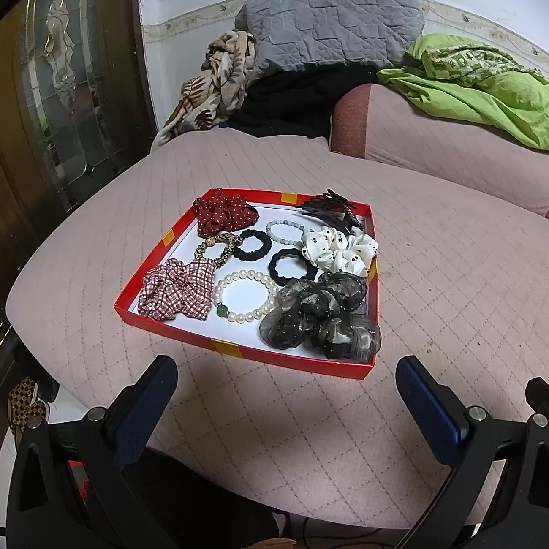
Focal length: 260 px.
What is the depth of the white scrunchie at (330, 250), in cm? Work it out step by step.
Actual size: about 8.0 cm
Opposite edges: (304, 245), (375, 254)
Size in the image = sqrt((375 - 304)^2 + (254 - 245)^2) = 72 px
Depth = focal length * actual size / size in the image = 260 * 8.0 / 72 = 28.9 cm
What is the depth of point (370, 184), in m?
0.486
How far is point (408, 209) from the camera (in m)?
0.427
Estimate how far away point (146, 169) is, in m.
0.588
